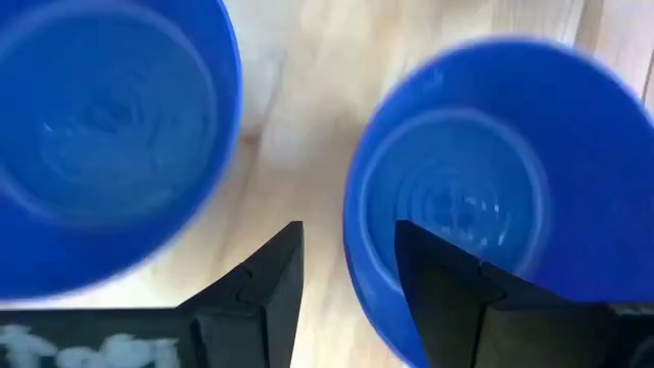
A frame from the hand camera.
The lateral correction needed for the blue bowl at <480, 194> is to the right.
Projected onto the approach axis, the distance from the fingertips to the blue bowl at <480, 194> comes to 4cm.
